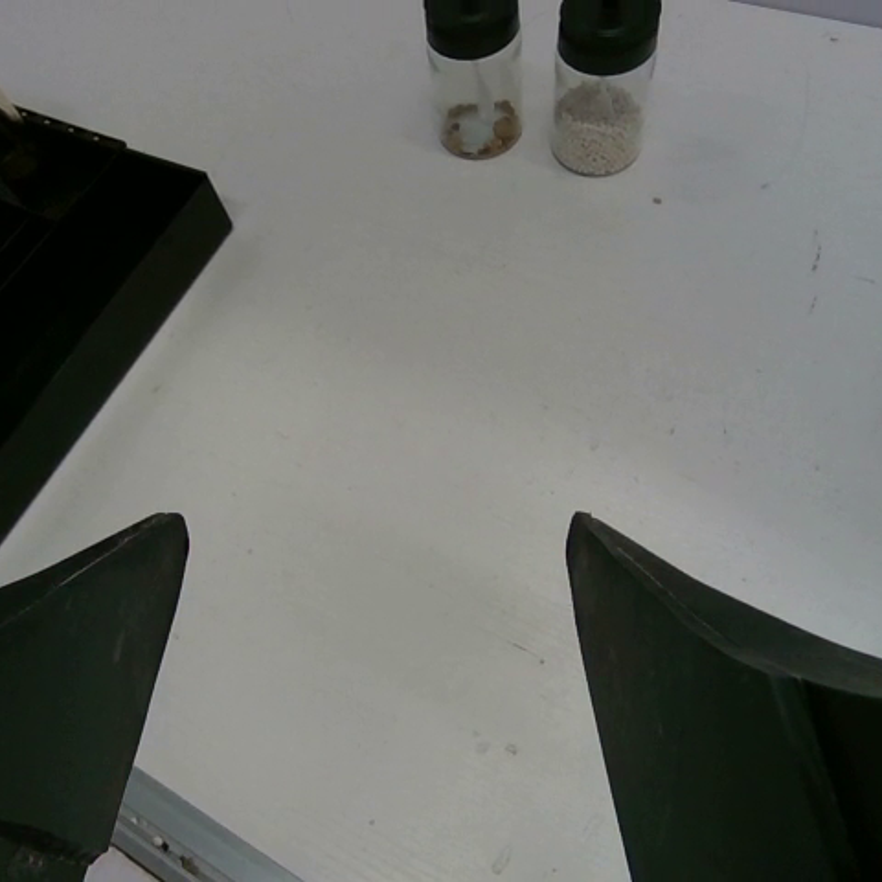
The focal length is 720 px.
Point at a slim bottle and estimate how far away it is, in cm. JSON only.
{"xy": [474, 41], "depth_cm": 46.2}
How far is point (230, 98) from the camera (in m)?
0.618
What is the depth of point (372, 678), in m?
0.401
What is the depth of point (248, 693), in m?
0.407
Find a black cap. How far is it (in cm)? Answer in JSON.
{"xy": [607, 35], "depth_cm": 43.1}
